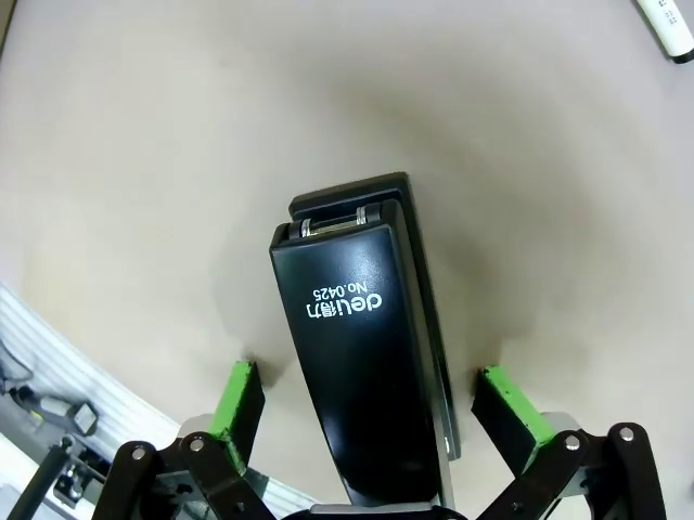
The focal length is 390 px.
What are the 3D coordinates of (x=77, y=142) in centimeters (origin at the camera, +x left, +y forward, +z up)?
(9.3, 11.0, 4.3)

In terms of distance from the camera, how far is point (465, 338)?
124 millimetres

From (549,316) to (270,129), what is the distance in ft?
0.332

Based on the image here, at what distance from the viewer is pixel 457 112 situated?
0.091m

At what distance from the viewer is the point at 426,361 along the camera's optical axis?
8.8cm

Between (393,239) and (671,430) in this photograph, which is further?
(671,430)

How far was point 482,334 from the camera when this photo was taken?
0.400 feet

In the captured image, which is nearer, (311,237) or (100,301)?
(311,237)

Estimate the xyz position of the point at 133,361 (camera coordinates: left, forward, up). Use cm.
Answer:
(9.5, 15.7, -4.2)

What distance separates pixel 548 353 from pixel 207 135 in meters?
0.129

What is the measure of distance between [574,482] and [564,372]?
5.2 centimetres

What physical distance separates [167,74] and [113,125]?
2.7 cm

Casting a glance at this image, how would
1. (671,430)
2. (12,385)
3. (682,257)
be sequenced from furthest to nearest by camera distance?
(12,385)
(671,430)
(682,257)

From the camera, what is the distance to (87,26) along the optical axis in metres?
0.089

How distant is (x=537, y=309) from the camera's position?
11.5cm

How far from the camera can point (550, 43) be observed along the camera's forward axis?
7.8cm

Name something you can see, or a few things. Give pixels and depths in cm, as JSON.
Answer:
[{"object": "black stapler", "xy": [358, 347], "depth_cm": 8.4}]

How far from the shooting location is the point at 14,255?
141 mm
